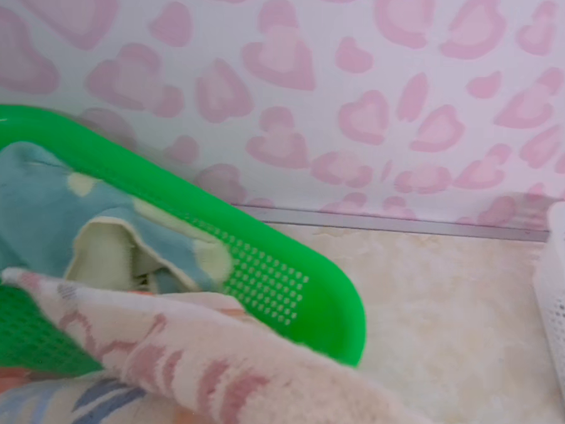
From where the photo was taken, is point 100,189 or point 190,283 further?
point 100,189

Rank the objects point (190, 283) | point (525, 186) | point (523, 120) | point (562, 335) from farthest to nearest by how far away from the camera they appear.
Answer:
point (525, 186) → point (523, 120) → point (562, 335) → point (190, 283)

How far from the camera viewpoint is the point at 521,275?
0.50m

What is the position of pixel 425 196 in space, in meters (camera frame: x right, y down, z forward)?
(0.191, -0.020, 0.538)

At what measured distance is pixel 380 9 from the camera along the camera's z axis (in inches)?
15.04

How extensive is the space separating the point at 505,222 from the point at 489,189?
83 mm

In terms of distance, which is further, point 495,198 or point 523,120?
point 495,198

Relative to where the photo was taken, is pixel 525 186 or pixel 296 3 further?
pixel 525 186

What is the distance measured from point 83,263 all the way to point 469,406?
1.207 feet

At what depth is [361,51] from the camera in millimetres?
409

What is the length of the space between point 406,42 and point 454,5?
52mm

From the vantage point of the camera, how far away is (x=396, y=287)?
0.47 meters

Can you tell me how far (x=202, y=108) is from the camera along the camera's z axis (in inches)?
18.04

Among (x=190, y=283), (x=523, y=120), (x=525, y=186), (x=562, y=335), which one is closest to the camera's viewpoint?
(x=190, y=283)

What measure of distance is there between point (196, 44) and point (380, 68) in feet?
0.54

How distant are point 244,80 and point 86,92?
5.48 inches

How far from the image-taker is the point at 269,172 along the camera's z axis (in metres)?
0.52

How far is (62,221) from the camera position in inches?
15.48

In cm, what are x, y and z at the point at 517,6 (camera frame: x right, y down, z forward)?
(21.7, -17.9, 36.9)

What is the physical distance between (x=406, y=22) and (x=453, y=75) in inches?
2.97

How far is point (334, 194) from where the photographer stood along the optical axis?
53.7 cm

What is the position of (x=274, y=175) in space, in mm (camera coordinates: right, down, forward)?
(-3, -38, 517)

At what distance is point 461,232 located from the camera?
546 mm
